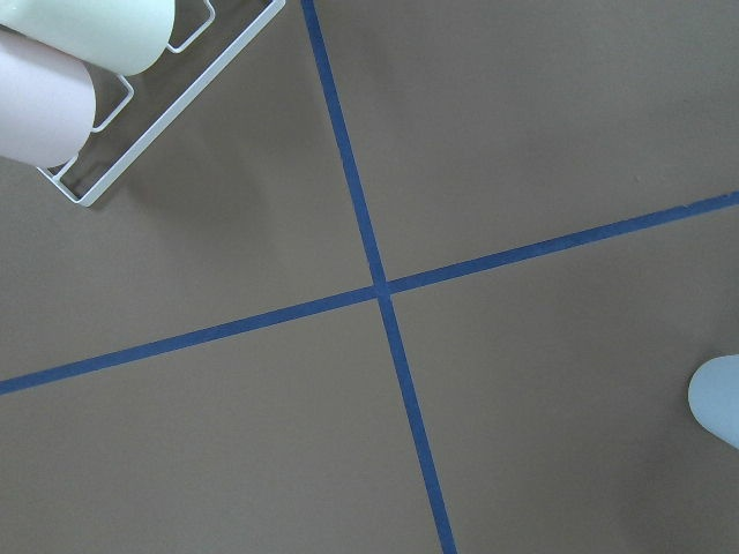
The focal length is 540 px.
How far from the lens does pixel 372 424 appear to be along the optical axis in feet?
1.300

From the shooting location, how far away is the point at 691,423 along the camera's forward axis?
0.388 m

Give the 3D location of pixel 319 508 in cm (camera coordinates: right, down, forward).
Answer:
(-3.7, 16.8, 39.4)

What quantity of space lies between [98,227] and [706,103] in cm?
47.2

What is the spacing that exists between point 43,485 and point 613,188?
0.482m

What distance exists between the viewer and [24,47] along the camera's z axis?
0.290m

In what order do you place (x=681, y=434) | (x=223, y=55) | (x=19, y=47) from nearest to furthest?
(x=19, y=47), (x=681, y=434), (x=223, y=55)

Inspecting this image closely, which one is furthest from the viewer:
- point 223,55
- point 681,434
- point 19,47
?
point 223,55

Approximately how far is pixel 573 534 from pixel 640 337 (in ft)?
0.495

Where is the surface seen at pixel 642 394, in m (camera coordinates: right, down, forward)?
(0.198, 0.083, 0.391)

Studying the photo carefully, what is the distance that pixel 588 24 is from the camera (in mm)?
411

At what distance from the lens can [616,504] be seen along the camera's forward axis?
38.7 cm

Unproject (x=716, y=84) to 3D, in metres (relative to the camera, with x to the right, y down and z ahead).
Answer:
(0.262, -0.148, 0.404)

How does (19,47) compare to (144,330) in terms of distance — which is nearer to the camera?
(19,47)

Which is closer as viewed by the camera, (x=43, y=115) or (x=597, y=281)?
(x=43, y=115)

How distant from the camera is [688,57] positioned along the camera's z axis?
406 millimetres

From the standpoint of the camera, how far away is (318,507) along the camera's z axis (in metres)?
0.394

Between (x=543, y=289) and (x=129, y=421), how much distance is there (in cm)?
32.4

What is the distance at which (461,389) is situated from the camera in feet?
1.298

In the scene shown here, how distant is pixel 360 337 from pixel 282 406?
7.8 centimetres

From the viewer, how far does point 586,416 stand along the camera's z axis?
15.41 inches

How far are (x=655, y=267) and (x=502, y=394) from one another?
0.482 feet

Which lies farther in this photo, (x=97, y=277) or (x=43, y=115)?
(x=97, y=277)
